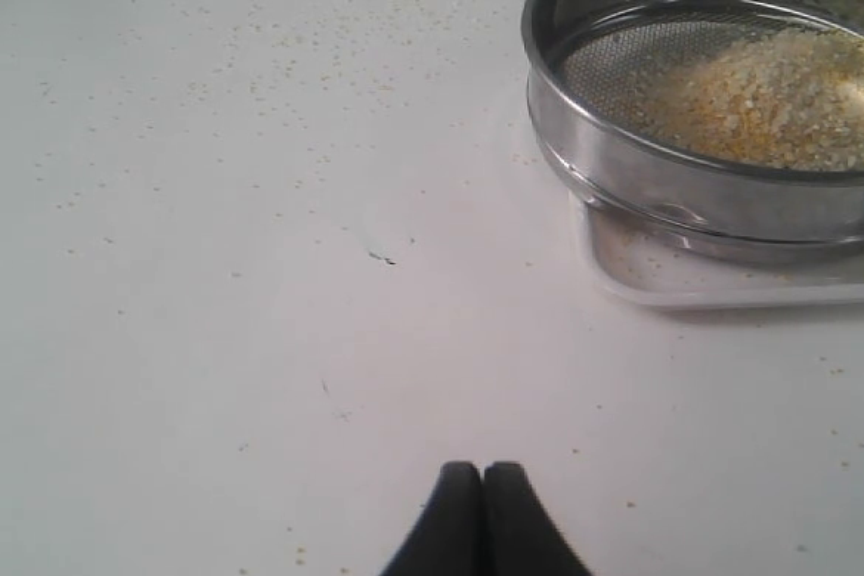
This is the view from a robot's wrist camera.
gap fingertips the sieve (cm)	32.2
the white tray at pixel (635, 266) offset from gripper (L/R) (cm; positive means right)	+6.8
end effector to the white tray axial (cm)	19.5
